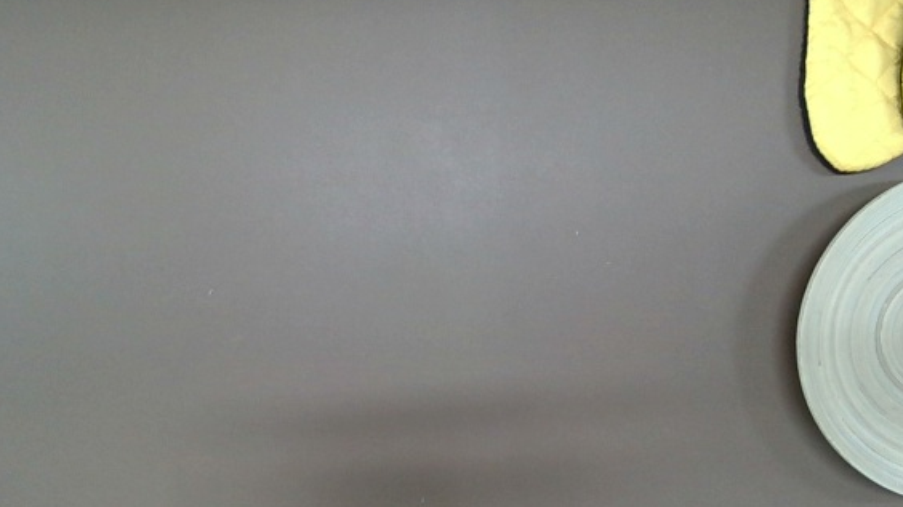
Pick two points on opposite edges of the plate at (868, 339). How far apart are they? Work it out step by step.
Real size ≈ 23.9 cm
Edge pixels: (869, 203), (869, 477)
Size in the image = 477 - 203 = 274 px
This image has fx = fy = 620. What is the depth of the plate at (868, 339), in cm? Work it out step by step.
Distance from the camera = focal length · real size / size in the image = 620 · 23.9 / 274 = 54.1 cm
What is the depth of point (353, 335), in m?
0.57
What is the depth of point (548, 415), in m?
0.57
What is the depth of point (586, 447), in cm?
57.4
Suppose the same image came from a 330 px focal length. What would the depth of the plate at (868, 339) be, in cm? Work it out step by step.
Distance from the camera = focal length · real size / size in the image = 330 · 23.9 / 274 = 28.8 cm
